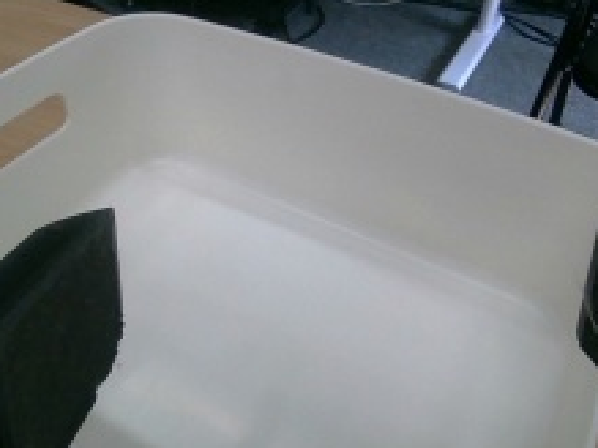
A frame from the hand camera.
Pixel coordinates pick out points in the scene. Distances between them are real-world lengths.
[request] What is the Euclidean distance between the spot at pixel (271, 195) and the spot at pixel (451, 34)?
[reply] 162.6 centimeters
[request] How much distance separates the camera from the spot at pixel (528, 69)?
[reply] 165.3 centimeters
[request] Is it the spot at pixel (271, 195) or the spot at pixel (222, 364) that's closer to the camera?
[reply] The spot at pixel (222, 364)
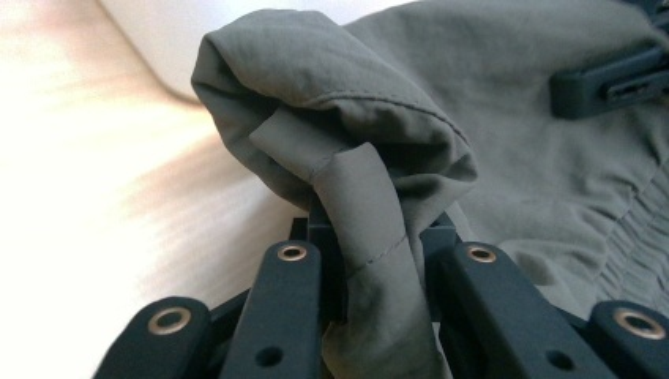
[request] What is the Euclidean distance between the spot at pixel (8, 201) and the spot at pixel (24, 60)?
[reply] 10.0 centimeters
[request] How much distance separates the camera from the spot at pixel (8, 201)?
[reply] 14.7 centimeters
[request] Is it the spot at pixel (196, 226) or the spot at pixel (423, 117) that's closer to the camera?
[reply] The spot at pixel (423, 117)
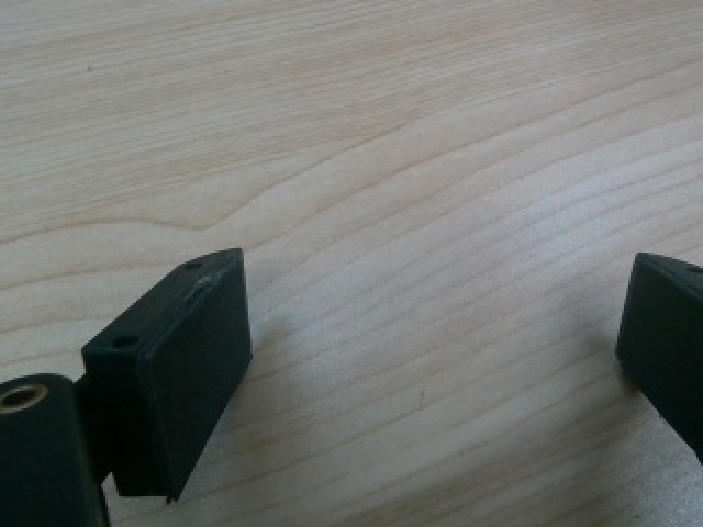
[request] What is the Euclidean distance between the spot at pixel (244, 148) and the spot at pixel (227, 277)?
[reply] 6.1 centimeters
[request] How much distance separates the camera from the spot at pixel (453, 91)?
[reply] 13.6 centimeters
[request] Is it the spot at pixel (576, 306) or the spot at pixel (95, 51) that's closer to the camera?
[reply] The spot at pixel (576, 306)
